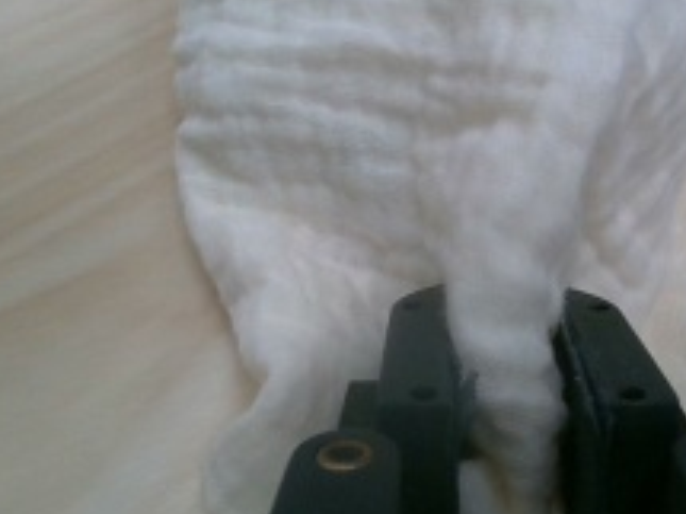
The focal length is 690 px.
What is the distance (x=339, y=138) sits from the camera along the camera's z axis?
0.107 m

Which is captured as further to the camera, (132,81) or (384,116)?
(132,81)

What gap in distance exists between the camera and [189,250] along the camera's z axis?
11.2cm

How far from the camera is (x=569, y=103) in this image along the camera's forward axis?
0.102 m

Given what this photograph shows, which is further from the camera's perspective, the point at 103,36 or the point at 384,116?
the point at 103,36

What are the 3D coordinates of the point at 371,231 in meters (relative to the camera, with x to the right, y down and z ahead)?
(0.005, -0.004, 0.104)

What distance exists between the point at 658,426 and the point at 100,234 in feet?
0.298

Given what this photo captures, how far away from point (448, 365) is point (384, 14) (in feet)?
0.226

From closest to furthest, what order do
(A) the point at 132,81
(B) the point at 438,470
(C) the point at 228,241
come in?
(B) the point at 438,470 → (C) the point at 228,241 → (A) the point at 132,81

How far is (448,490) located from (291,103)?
6.4 cm

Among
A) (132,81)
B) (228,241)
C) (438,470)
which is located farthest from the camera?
(132,81)

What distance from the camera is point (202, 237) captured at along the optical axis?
108 millimetres

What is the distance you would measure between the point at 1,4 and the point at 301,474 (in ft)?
0.376

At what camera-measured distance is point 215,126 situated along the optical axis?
0.109 m

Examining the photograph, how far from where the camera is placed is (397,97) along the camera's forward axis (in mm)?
110

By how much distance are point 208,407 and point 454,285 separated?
0.041 metres

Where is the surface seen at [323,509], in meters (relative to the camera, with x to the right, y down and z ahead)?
(-0.002, 0.023, 0.062)

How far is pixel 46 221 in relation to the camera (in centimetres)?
11.9

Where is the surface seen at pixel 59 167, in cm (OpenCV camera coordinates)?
(-4.7, -1.5, 12.4)

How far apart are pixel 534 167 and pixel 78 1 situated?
96 millimetres

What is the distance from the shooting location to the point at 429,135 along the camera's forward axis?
0.349ft

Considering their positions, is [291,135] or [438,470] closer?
[438,470]

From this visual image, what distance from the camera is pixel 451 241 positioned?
9.7 cm
